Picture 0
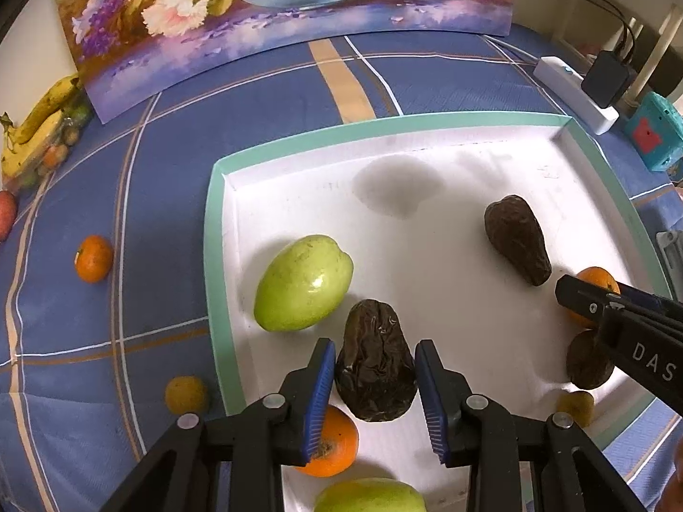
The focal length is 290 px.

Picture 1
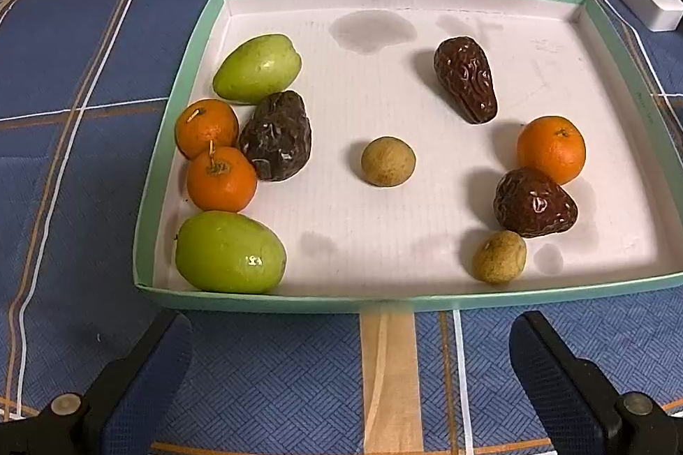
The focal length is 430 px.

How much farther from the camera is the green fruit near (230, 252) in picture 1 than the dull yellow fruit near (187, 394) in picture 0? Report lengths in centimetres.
5.8 centimeters.
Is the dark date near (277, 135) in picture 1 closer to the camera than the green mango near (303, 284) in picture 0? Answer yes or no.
No.
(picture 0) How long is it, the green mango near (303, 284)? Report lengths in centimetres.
Approximately 5.2 centimeters.
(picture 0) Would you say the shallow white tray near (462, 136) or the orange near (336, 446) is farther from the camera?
The shallow white tray.
